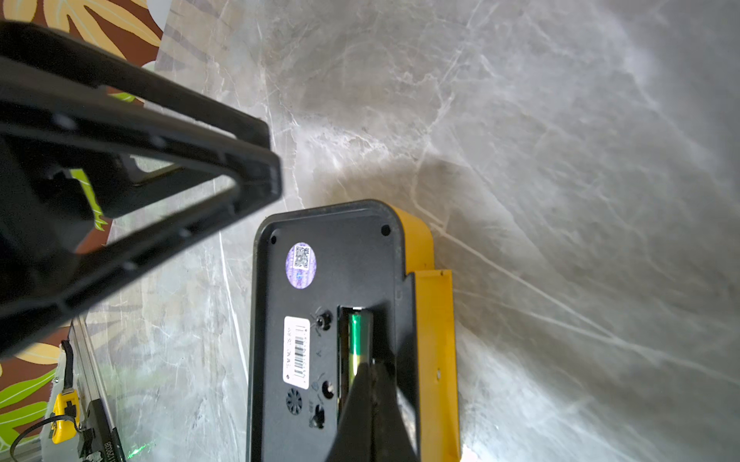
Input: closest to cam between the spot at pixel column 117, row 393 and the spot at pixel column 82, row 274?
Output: The spot at pixel column 82, row 274.
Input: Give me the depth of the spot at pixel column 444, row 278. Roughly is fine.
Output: Approx. 122 millimetres.
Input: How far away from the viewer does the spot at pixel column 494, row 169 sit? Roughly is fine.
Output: Approx. 128 millimetres.
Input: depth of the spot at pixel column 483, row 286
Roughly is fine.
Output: Approx. 126 millimetres.
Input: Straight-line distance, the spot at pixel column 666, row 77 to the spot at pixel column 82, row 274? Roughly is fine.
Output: Approx. 204 millimetres.
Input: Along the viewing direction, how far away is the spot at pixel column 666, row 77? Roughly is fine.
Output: Approx. 99 millimetres.
